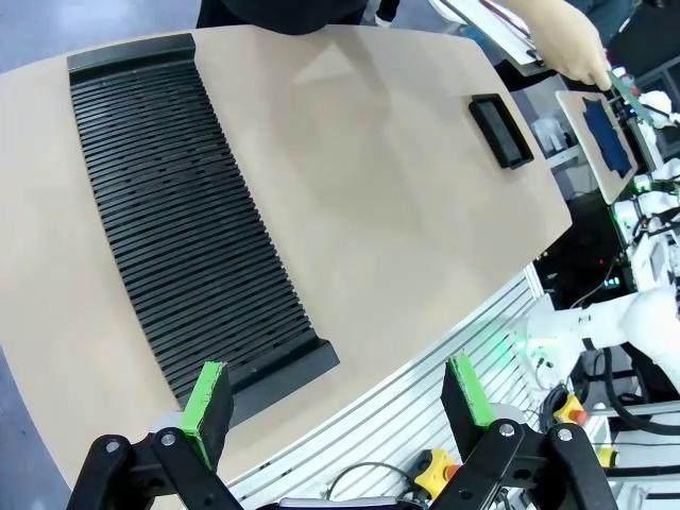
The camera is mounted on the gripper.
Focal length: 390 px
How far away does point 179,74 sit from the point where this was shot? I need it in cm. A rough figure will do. about 44cm
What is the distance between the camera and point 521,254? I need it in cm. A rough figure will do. about 75cm
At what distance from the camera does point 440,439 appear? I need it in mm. about 711mm
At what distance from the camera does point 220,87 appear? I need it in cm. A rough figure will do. about 49cm
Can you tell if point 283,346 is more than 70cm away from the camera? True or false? false
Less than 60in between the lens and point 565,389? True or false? true
